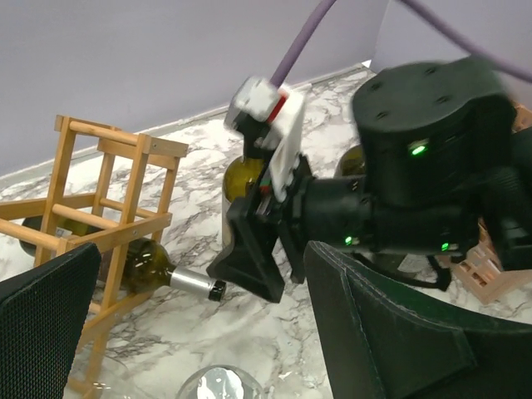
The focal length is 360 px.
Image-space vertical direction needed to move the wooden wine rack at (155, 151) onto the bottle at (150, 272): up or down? down
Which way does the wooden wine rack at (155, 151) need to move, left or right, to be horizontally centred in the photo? right
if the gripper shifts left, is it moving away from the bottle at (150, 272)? no
